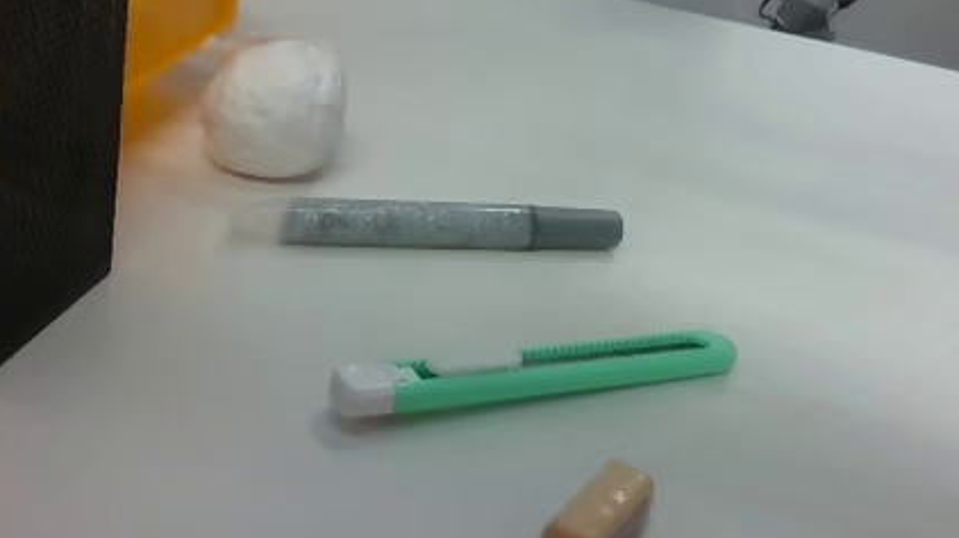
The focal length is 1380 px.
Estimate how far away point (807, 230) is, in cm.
51.3
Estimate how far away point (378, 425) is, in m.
0.35
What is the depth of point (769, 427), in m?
0.38
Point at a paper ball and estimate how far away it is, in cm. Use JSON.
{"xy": [273, 105], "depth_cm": 45.0}
